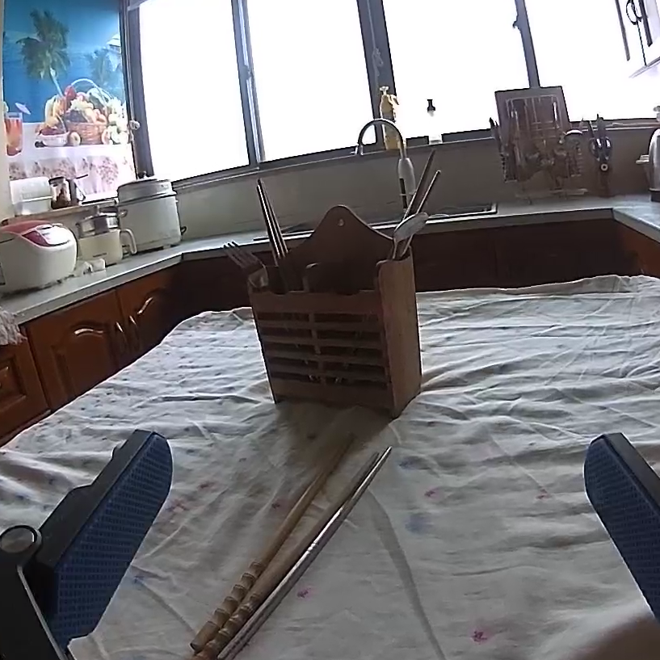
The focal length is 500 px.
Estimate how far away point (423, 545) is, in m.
0.266
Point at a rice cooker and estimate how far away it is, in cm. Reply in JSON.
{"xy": [25, 254], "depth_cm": 124.0}
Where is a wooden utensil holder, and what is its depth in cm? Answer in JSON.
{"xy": [348, 349], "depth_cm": 44.3}
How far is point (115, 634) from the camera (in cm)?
19.7
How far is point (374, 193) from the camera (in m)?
2.052
